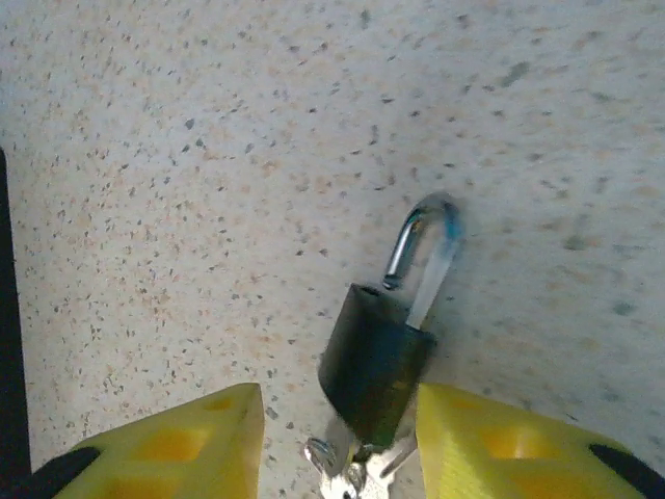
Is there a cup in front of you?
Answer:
No, I don't see a cup in view.
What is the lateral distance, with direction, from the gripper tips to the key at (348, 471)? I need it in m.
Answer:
right: 0.003
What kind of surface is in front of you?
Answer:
It's a pale surface speckled with grey and tan flecks.
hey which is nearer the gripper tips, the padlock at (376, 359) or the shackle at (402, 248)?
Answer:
padlock
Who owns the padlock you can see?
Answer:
I can't tell from the photo.
